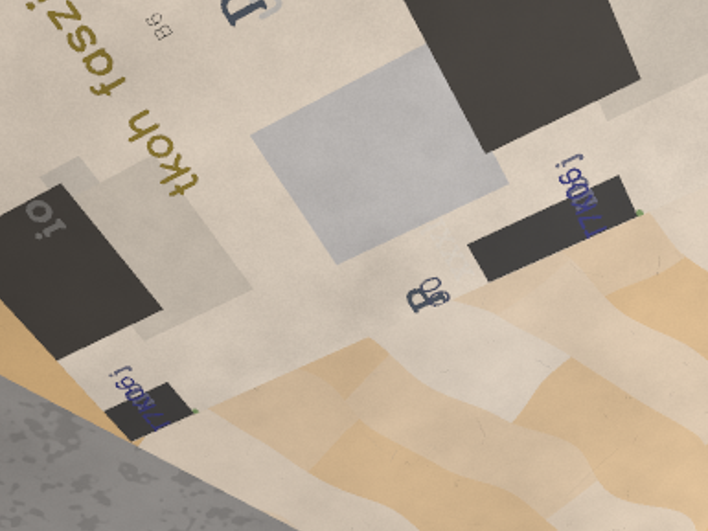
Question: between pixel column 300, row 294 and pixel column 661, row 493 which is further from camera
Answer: pixel column 661, row 493

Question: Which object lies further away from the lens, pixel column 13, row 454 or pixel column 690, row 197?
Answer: pixel column 13, row 454

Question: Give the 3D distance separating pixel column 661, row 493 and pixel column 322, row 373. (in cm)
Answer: 14.3

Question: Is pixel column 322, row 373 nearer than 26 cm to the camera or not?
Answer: No

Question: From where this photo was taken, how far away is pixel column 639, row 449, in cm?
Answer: 41.0

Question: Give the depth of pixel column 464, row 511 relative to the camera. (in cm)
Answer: 42.6

